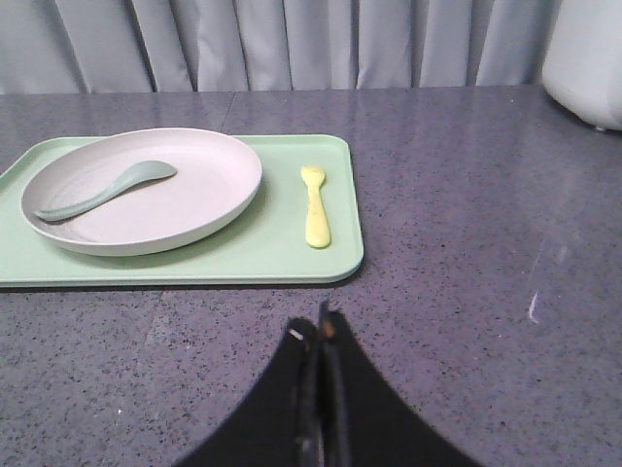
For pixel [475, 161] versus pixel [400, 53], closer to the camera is pixel [475, 161].
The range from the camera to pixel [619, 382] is 304 millimeters.
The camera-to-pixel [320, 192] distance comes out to 499 millimeters.
